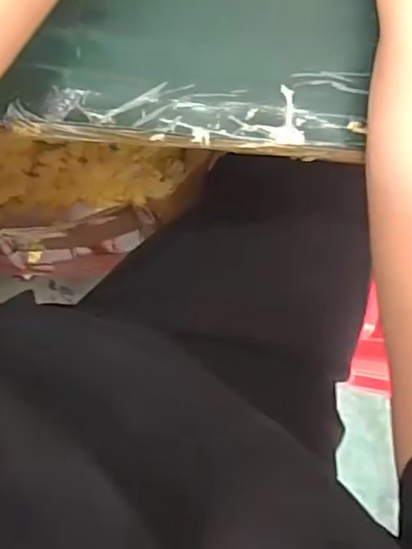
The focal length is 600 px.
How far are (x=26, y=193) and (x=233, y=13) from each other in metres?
0.468

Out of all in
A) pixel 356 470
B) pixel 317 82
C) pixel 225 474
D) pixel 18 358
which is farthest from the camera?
pixel 356 470

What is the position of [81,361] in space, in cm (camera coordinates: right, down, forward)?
(-7.5, 4.9, 37.0)

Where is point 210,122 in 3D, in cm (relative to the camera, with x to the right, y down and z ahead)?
(0.3, -10.1, 38.8)

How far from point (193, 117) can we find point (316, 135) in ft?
0.273

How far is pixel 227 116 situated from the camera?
389 mm

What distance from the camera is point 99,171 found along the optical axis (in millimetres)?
839

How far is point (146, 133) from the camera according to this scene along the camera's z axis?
1.246 ft

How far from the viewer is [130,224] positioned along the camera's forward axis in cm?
62.8

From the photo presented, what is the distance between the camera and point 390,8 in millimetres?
362

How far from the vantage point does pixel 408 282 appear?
0.365 meters

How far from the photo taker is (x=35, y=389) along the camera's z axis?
0.316m

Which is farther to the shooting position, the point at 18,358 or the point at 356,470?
the point at 356,470

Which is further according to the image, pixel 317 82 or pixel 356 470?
pixel 356 470

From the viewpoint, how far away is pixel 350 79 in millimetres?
399

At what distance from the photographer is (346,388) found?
0.625 m

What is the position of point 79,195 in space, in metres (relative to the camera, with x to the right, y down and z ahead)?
(-0.178, -0.113, 0.828)

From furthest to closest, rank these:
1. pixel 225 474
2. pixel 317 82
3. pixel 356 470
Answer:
pixel 356 470
pixel 317 82
pixel 225 474

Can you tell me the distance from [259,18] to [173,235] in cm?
22.2

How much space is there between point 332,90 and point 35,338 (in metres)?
0.254

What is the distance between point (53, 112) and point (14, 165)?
0.431 metres

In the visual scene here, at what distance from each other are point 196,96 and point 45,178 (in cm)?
45.9
